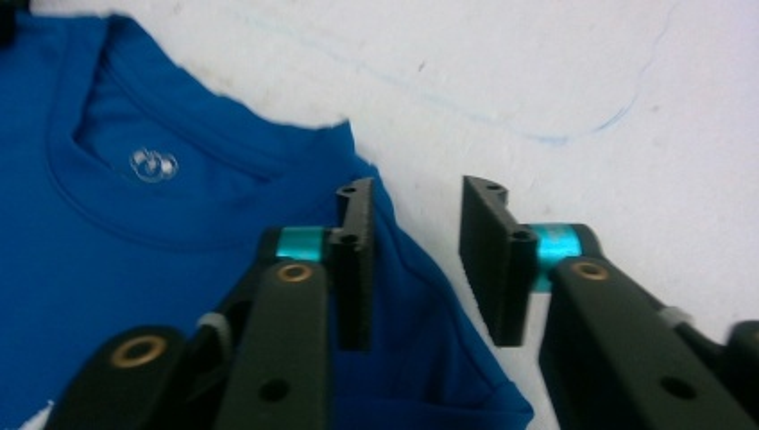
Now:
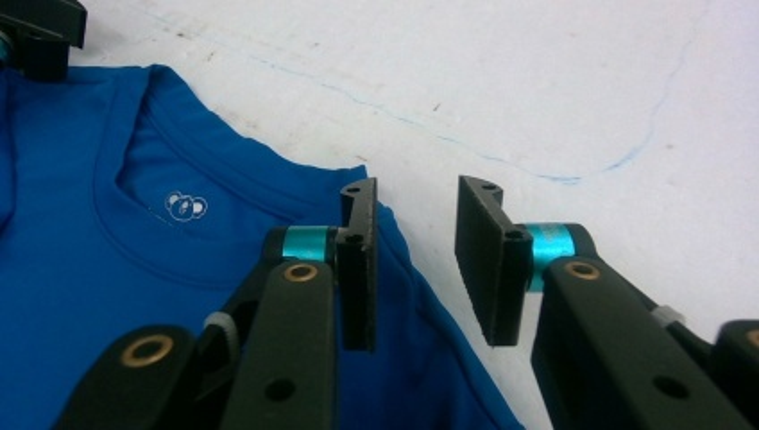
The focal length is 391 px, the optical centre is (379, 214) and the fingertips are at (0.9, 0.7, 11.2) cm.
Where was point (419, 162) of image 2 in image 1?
[404, 121]
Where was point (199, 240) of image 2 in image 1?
[171, 203]
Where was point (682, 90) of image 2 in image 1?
[668, 53]
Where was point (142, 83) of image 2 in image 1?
[100, 34]
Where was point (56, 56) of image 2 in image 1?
out of view
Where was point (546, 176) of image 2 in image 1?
[534, 136]
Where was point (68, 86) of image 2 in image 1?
[15, 34]
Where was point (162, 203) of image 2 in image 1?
[126, 161]
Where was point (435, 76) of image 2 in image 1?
[420, 34]
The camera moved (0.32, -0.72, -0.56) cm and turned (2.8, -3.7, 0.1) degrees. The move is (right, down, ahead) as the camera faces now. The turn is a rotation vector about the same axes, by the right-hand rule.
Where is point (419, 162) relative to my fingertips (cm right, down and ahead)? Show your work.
Same point in image 1: (404, 121)
Lens distortion: small
Corrected for the turn = (404, 121) rotated by (-2.8, 3.7, -0.1) degrees = (429, 140)
Parallax in y = 140 - 162 = -22 px
Pixels from centre = 140 - 214 = -74 px
Depth = (focal length · move down - pixels from centre · move ahead) / parallax = (391 · (-0.72) - (-74) · (-0.56)) / (-22) = (-281.52 - 41.44) / (-22) = -322.96 / (-22) = 14.7 cm
Right of the camera = (x - centre x) · depth / focal length = (419 - 379) · 14.7 / 391 = 1.5 cm
Down from the camera = (y - centre y) · depth / focal length = (162 - 214) · 14.7 / 391 = -2.0 cm
From the fingertips = (right, down, depth) - fingertips = (1.5, -2.0, 14.7) - (0.9, 0.7, 11.2) = (0.6, -2.7, 3.5) cm
Would closing now pinch that exact spot? no
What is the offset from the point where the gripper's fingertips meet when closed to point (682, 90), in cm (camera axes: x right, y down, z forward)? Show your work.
Same point in image 1: (668, 53)
Lens distortion: small
Corrected for the turn = (668, 53) rotated by (-2.8, 3.7, -0.1) degrees = (703, 67)
Parallax in y = 67 - 90 = -23 px
Pixels from centre = 67 - 214 = -147 px
Depth = (focal length · move down - pixels from centre · move ahead) / parallax = (391 · (-0.72) - (-147) · (-0.56)) / (-23) = (-281.52 - 82.32) / (-23) = -363.84 / (-23) = 15.8 cm
Right of the camera ≈ 12.4 cm
Down from the camera ≈ -5.1 cm
From the fingertips = (right, down, depth) - fingertips = (12.4, -5.1, 15.8) - (0.9, 0.7, 11.2) = (11.5, -5.8, 4.6) cm
Would closing now pinch that exact spot? no
